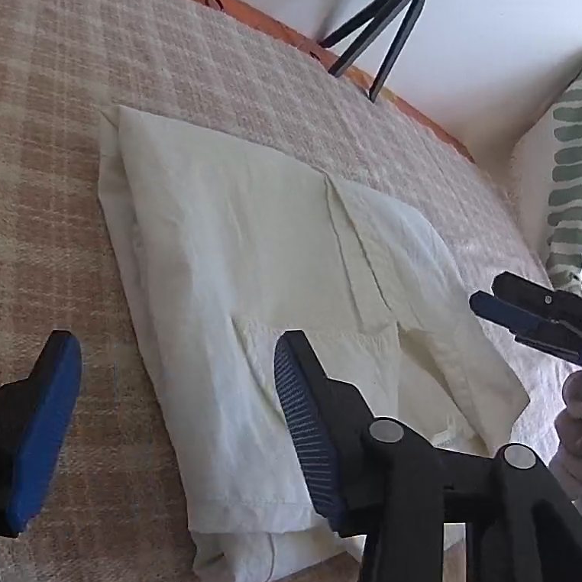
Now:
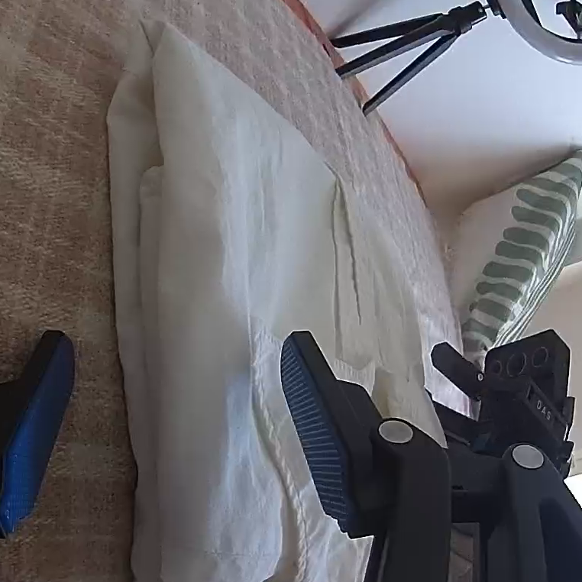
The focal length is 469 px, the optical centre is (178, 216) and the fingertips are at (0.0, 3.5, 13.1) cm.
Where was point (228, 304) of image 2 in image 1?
[205, 307]
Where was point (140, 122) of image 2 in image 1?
[123, 191]
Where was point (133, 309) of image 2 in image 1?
[147, 336]
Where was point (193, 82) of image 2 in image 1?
[148, 147]
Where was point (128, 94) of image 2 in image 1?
[108, 172]
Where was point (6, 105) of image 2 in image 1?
[15, 212]
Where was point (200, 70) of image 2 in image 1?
[151, 135]
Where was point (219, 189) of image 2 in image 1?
[181, 224]
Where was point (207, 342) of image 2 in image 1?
[191, 346]
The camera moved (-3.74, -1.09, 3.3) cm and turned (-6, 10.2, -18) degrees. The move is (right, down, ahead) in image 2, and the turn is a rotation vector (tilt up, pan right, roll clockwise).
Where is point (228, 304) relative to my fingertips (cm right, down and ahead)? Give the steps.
Same point in image 1: (205, 307)
Lens distortion: small
With the camera's turn undone = (205, 307) rotated by (6, -10.2, 18) degrees = (101, 249)
Disparity in x = 101 - 228 = -127 px
Pixels from centre = 101 - 178 = -77 px
Depth = (focal length * move right - pixels from centre * move ahead) / disparity = (469 * (-3.74) - (-77) * 3.3) / (-127) = (-1754.06 - (-254.1)) / (-127) = -1499.96 / (-127) = 11.8 cm
Right of the camera = (x - centre x) * depth / focal length = (228 - 178) * 11.8 / 469 = 1.3 cm
Down from the camera = (y - centre y) * depth / focal length = (304 - 216) * 11.8 / 469 = 2.2 cm
Offset = (right, down, depth) - fingertips = (1.3, 2.2, 11.8) - (0.0, 3.5, 13.1) = (1.3, -1.3, -1.3) cm
Between the fingers? maybe
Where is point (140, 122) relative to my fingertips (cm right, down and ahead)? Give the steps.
Same point in image 1: (123, 191)
Lens distortion: small
With the camera's turn undone = (123, 191) rotated by (6, -10.2, 18) degrees = (55, 110)
Disparity in x = 55 - 140 = -85 px
Pixels from centre = 55 - 178 = -123 px
Depth = (focal length * move right - pixels from centre * move ahead) / disparity = (469 * (-3.74) - (-123) * 3.3) / (-85) = (-1754.06 - (-405.9)) / (-85) = -1348.16 / (-85) = 15.9 cm
Right of the camera = (x - centre x) * depth / focal length = (140 - 178) * 15.9 / 469 = -1.3 cm
Down from the camera = (y - centre y) * depth / focal length = (122 - 216) * 15.9 / 469 = -3.2 cm
Offset = (right, down, depth) - fingertips = (-1.3, -3.2, 15.9) - (0.0, 3.5, 13.1) = (-1.3, -6.7, 2.8) cm
Between the fingers? no
